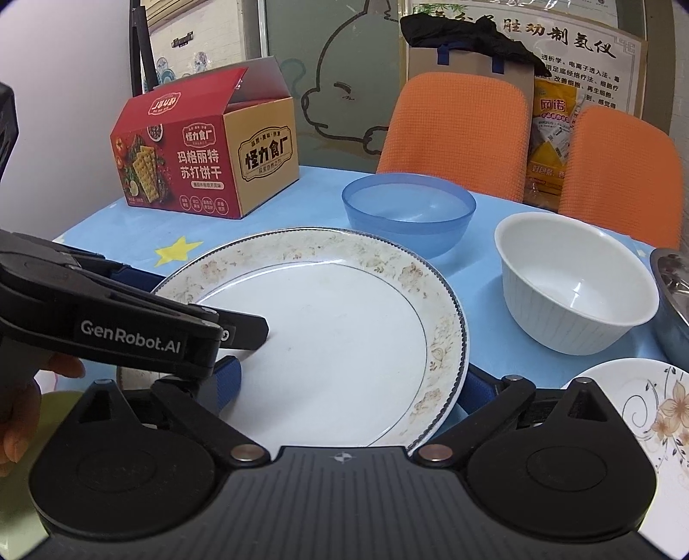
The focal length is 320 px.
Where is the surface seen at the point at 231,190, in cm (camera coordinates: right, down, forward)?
(-10.9, -8.8, 29.2)

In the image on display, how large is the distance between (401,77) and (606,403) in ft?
4.183

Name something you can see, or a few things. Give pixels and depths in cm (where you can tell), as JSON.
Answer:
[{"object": "steel bowl", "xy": [671, 293]}, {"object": "small flowered plate", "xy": [637, 409]}, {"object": "blue bowl", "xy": [409, 211], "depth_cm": 28.4}, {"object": "red cracker box", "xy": [193, 159], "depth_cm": 28.5}, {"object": "large white plate", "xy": [327, 344], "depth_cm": 17.1}, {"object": "white bowl", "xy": [577, 293], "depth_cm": 18.7}]

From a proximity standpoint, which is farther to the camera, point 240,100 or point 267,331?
point 240,100

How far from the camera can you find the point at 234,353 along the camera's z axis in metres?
0.167

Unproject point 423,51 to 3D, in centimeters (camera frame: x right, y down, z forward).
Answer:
(25.7, -74.3, 82.9)

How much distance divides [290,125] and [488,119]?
1.675 ft

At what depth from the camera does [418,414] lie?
11.1 cm

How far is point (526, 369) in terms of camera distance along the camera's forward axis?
0.151 metres

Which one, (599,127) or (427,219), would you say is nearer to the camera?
(427,219)

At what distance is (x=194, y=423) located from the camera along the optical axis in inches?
2.48

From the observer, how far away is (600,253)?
17.5 centimetres

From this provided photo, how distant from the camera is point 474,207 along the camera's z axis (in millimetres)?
213

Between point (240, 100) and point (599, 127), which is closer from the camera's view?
point (240, 100)

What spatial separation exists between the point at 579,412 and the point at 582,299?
6.13 inches

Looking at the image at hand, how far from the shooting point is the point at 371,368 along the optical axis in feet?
0.512

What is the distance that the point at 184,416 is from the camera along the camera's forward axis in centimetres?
6.5

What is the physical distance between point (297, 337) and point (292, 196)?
216mm
